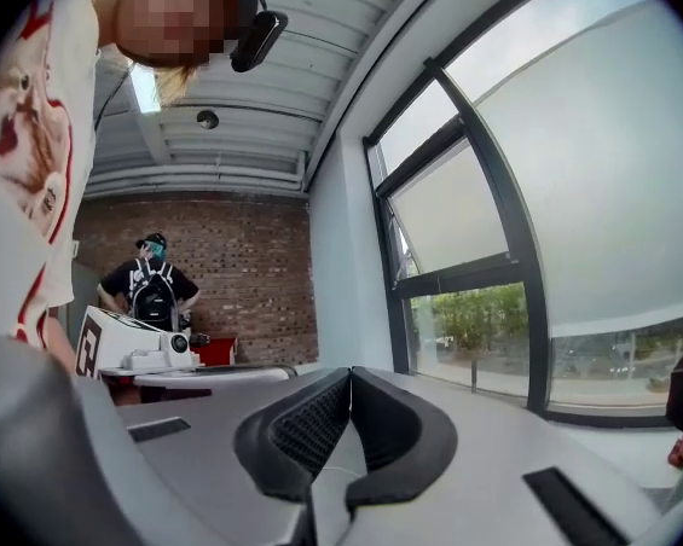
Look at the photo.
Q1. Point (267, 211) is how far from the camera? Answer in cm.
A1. It's about 233.0cm away.

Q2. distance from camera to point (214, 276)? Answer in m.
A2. It's about 1.902m away.

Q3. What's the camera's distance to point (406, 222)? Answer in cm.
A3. Roughly 136.1cm from the viewpoint.

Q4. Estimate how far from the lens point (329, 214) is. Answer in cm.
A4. Its depth is about 180.9cm.

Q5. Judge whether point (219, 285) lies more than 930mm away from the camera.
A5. yes

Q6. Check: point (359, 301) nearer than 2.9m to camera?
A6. yes

